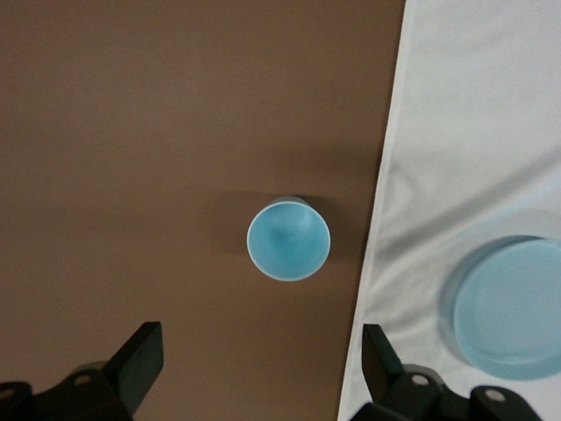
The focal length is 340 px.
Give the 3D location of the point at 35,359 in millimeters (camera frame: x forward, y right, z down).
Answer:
(440, -323, 189)

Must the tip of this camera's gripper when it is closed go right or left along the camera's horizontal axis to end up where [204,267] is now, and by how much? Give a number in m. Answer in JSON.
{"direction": "left", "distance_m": 0.084}

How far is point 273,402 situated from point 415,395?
41.2 centimetres

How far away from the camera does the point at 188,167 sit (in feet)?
1.252

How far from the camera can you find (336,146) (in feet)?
1.231

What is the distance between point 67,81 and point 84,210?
141 millimetres

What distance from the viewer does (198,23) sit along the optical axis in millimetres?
346

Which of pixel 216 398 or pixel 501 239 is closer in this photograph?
pixel 501 239

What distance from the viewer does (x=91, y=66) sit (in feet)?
1.169

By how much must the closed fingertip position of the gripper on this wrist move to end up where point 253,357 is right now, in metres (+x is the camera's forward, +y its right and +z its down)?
(0.274, -0.028, 0.123)

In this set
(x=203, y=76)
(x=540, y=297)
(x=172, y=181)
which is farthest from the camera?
(x=540, y=297)

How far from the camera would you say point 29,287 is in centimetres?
41.6

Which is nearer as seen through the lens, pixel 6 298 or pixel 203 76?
pixel 203 76

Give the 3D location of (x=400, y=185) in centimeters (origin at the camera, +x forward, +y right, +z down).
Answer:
(38.4, 13.2, -3.3)

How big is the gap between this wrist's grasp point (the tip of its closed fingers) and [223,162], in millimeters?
253

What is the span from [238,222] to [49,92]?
24.7cm

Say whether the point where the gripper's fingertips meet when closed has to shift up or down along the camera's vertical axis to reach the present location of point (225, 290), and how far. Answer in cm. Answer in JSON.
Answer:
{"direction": "down", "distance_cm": 3.2}

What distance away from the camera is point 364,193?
38.7 cm

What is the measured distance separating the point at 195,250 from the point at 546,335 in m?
0.449

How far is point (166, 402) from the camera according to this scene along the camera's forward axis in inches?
17.91

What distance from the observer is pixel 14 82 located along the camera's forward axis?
361 mm

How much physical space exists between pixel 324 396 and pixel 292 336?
10.0 centimetres

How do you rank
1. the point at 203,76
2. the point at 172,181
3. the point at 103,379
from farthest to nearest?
1. the point at 172,181
2. the point at 203,76
3. the point at 103,379

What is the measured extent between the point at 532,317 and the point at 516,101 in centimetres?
26.1

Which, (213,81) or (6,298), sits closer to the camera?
(213,81)

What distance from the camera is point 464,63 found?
1.160 feet

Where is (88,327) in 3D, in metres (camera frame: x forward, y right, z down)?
(0.429, -0.247, 0.144)
